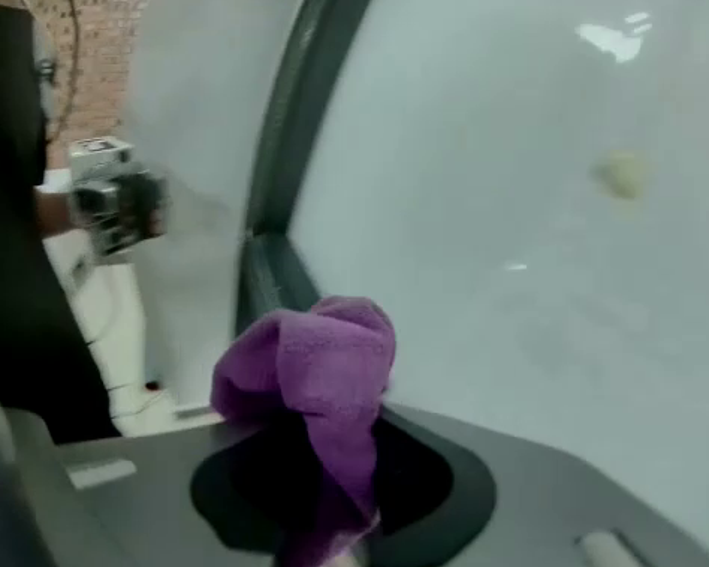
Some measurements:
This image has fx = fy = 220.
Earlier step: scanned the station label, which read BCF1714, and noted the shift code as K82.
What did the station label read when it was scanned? BCF1714
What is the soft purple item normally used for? It looks like a cloth, which is normally used for wiping and cleaning things.
which is nearer, the surface at (x=488, y=120) or the cloth located at (x=310, y=374)
Answer in JSON. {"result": "cloth located at (x=310, y=374)"}
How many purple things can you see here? Just one.
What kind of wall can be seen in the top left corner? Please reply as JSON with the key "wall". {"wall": "brick"}
Depth of the surface at (x=518, y=234) from the viewer in centimeters? Answer in JSON. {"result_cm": 17.4}
